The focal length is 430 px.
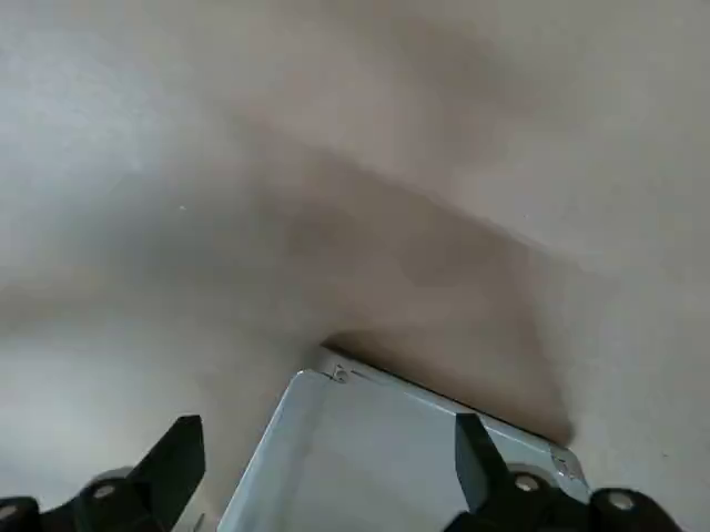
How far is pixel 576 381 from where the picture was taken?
8.11 inches

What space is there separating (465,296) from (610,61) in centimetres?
10.1

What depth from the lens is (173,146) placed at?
17.5cm

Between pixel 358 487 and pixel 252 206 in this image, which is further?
pixel 252 206

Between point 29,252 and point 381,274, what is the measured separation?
0.604 feet

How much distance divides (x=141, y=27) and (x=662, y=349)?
24.7 cm

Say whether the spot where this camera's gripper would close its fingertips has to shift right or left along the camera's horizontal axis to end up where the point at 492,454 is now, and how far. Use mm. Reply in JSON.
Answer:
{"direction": "right", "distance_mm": 43}

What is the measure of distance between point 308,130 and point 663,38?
0.381 feet

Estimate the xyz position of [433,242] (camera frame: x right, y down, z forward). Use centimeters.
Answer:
(3.2, -1.1, 17.8)

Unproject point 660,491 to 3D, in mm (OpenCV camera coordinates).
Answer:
(170, 125, 239)

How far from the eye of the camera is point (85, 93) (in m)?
0.168

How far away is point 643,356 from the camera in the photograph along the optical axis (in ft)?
0.627

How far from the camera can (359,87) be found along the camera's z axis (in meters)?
0.150

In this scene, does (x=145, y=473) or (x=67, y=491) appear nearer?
(x=145, y=473)

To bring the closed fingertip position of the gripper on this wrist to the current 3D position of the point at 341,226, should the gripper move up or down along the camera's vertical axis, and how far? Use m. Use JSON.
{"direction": "up", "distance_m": 0.072}

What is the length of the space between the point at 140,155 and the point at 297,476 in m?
0.144

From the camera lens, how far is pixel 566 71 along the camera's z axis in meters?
0.136

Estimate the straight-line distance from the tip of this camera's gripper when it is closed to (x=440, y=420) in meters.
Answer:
0.071

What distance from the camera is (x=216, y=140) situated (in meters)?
0.170

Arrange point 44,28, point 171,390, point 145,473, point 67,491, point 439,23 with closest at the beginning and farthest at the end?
point 145,473 → point 439,23 → point 44,28 → point 171,390 → point 67,491

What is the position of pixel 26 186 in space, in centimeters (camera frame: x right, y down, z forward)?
(-15.4, -3.8, 19.9)

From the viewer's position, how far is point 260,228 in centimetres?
18.9

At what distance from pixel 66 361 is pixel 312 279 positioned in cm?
18.5

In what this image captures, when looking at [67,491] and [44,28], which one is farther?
[67,491]

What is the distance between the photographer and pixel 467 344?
0.205 metres

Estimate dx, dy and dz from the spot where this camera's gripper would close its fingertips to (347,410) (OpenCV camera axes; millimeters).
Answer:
(5, 8, 32)

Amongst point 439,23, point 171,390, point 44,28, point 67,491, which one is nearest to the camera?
point 439,23
